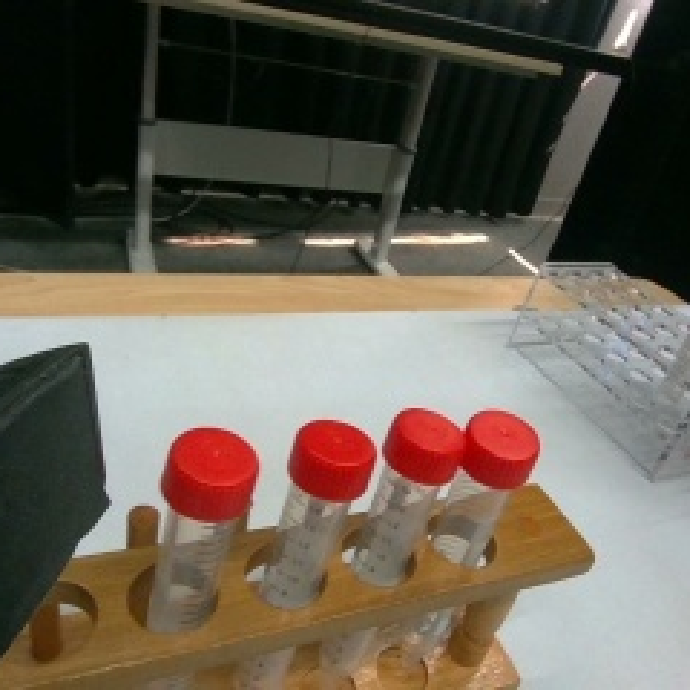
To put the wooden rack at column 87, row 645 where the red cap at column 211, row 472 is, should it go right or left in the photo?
right

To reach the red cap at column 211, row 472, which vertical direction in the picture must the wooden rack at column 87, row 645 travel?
up

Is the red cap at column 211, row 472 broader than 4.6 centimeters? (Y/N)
N

